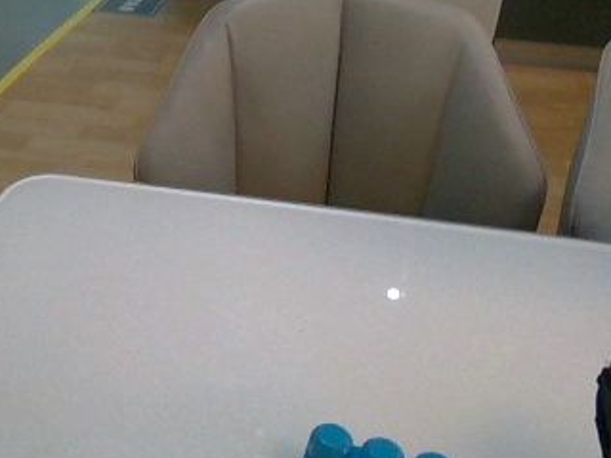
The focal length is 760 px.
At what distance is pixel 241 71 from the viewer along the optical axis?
847 millimetres

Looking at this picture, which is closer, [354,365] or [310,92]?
[354,365]

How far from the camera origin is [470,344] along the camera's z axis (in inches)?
26.34

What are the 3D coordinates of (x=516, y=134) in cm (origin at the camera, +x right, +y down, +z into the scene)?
(22.4, -10.2, 84.5)

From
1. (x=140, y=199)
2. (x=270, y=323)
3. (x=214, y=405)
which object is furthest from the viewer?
(x=140, y=199)

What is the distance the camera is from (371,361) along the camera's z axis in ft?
2.077

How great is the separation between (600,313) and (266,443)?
355 millimetres

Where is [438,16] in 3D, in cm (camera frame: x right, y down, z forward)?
(14.2, -23.1, 83.9)

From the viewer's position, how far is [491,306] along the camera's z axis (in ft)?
2.372

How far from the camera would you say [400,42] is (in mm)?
845

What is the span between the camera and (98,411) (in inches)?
21.85

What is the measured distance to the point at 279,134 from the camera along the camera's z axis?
872mm

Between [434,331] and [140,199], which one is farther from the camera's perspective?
[140,199]

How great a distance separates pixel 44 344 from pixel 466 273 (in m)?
0.406

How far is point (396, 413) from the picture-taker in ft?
1.913

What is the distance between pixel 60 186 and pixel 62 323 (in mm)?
245

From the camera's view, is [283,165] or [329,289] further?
[283,165]

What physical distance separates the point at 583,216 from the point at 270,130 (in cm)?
35.5

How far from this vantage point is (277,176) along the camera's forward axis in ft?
2.929

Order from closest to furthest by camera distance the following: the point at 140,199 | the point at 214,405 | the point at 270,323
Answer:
the point at 214,405 < the point at 270,323 < the point at 140,199

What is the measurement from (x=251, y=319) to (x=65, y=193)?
0.958 feet

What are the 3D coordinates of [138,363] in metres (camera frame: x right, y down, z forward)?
(-0.134, 0.108, 0.605)

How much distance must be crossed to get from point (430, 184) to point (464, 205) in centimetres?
4.5
